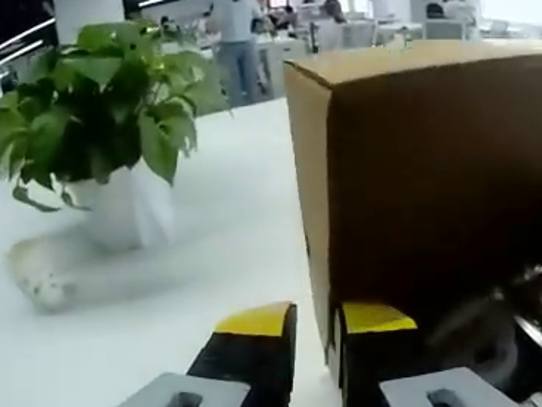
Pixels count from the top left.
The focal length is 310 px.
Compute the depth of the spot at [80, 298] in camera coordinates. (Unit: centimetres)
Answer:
around 35.0 cm
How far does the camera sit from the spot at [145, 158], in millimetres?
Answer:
around 282 mm
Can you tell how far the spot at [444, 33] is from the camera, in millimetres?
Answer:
around 2332 mm
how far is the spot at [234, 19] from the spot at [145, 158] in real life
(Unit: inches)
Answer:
around 97.7 in
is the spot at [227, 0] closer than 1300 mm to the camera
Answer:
no
